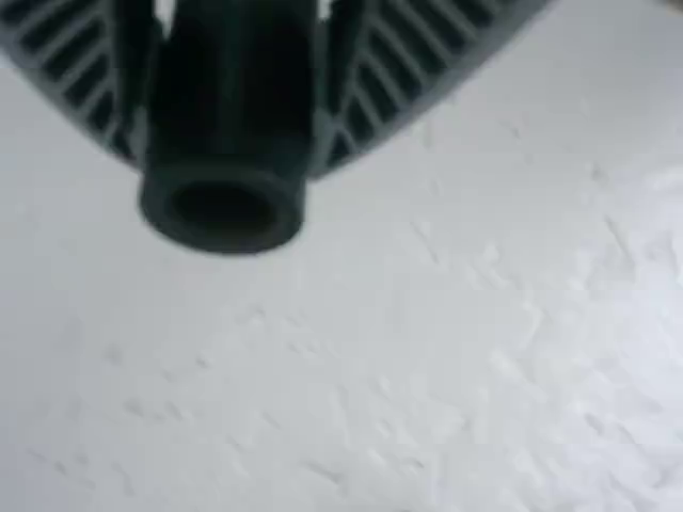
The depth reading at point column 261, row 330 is 0.238 metres.
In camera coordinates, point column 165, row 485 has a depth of 0.271 metres.
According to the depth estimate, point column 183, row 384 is 0.250 metres from the camera.
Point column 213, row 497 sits 0.274 metres from the camera.
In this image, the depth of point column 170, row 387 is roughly 0.251 metres.
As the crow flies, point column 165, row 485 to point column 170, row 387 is 0.065 metres.
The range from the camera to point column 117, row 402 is 0.255 metres.
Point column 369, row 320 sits 0.236 metres from the camera.
